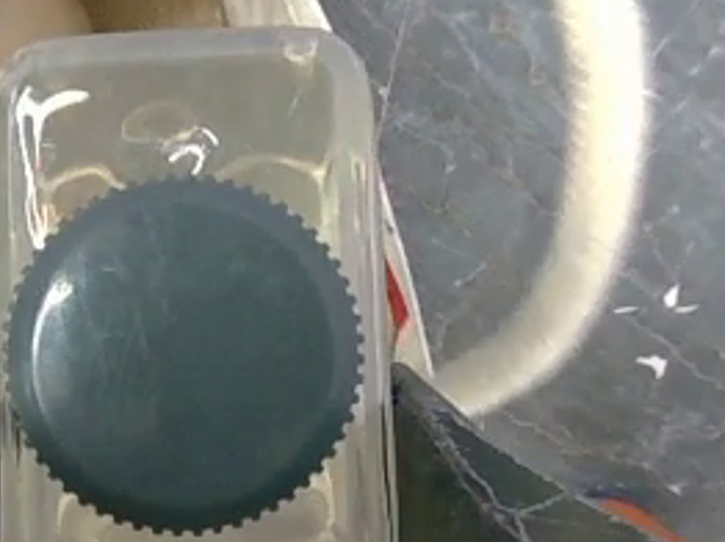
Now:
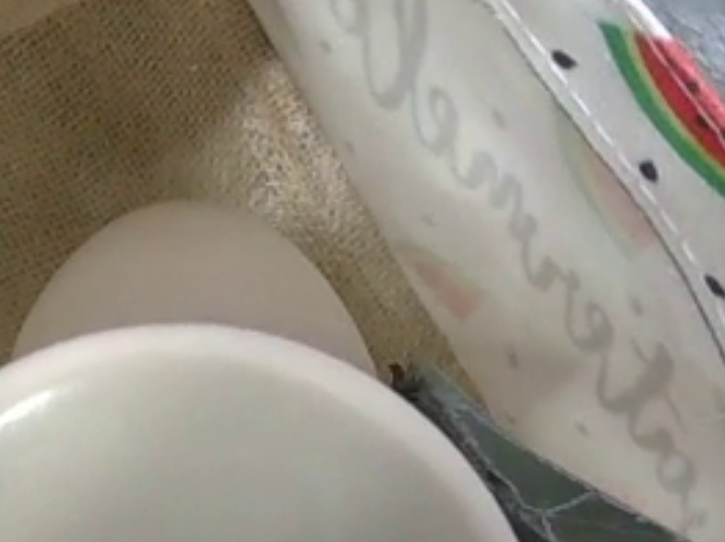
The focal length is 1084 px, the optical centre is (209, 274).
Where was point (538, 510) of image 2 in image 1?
on the gripper
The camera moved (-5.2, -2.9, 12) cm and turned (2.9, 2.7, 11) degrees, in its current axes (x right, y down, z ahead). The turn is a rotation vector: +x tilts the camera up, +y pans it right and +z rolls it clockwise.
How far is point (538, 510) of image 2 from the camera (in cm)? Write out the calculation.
Match in image 1: it moves with the camera, so can't triangulate
Depth ≈ 9.3 cm
